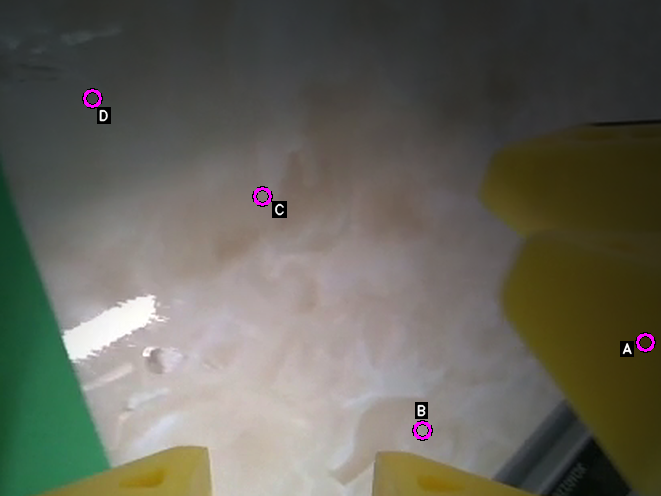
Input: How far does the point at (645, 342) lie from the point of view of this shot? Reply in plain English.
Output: Somewhere near 7.9 cm.
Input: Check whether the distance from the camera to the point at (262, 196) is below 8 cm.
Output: No
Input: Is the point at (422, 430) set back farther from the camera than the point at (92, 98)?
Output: Yes
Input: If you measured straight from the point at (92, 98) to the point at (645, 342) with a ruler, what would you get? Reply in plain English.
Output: About 10.4 cm apart.
